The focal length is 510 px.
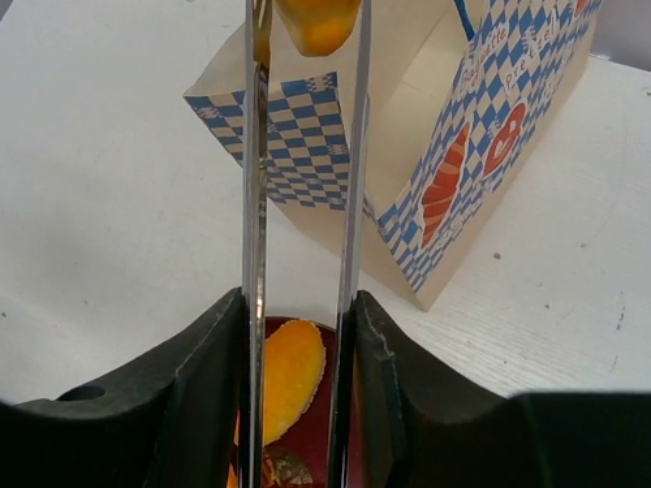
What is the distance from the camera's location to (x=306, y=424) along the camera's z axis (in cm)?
46.1

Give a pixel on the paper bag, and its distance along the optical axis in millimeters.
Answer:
(478, 120), 279 millimeters

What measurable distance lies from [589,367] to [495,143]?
0.23m

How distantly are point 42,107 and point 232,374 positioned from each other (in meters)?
0.64

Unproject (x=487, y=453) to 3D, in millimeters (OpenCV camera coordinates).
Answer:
(13, 17, 41)

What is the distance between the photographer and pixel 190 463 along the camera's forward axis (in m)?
0.09

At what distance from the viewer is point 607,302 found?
433mm

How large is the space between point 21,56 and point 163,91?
230mm

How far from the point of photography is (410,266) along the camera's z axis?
30.7 cm

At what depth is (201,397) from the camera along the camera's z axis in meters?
0.09

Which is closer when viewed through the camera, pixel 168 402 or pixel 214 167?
pixel 168 402

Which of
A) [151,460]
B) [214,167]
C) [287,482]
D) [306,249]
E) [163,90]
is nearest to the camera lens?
[151,460]

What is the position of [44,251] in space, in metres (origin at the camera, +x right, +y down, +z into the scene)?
(-0.321, 0.009, 0.577)

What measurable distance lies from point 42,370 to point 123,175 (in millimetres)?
229

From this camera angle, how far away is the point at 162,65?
601mm

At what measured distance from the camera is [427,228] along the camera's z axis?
0.29m

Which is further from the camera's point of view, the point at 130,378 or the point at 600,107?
the point at 600,107

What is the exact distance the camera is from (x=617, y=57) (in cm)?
48.3
